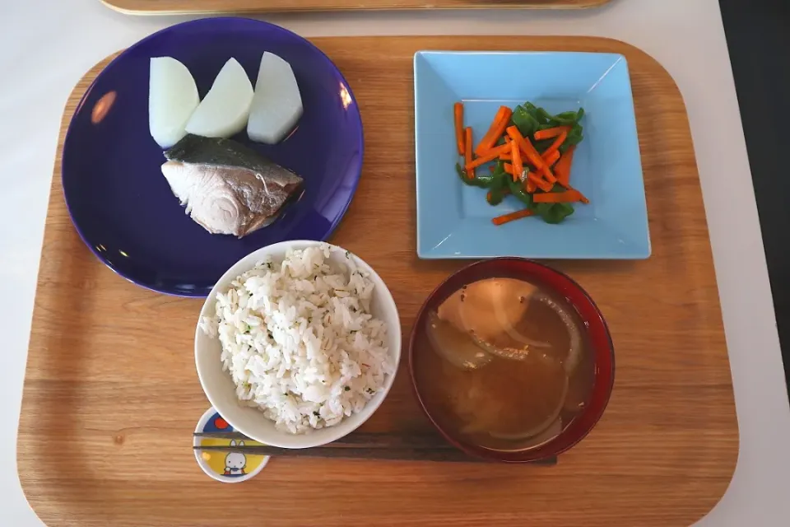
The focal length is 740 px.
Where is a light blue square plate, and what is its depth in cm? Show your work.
Location: (592, 156)
Opposite edges: (415, 115), (644, 199)
Size in pixels = sqrt((644 - 415)^2 + (199 - 115)^2) = 244 px
Real size: about 16.3 cm
Distance = focal length * real size / size in pixels = 740 * 16.3 / 244 = 49.4 cm
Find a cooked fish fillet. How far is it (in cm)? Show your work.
Location: (228, 184)
Opposite edges: (162, 165), (284, 202)
Size in pixels = sqrt((284 - 162)^2 + (202 - 165)^2) = 127 px
Real size: about 8.1 cm
Distance = focal length * real size / size in pixels = 740 * 8.1 / 127 = 47.2 cm
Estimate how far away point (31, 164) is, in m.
0.528
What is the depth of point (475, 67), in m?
0.505
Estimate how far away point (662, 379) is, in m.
0.454
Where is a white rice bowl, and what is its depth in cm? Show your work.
Location: (297, 343)
Opposite edges: (230, 422), (366, 264)
Size in pixels = sqrt((366 - 230)^2 + (422 - 264)^2) = 208 px
Real size: about 11.4 cm
Distance = focal length * real size / size in pixels = 740 * 11.4 / 208 = 40.6 cm
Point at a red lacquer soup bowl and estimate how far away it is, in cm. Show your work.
Location: (587, 328)
Opposite edges: (447, 279), (593, 426)
Size in pixels = sqrt((593 - 447)^2 + (426 - 279)^2) = 207 px
Real size: about 11.4 cm
Distance = focal length * real size / size in pixels = 740 * 11.4 / 207 = 40.8 cm
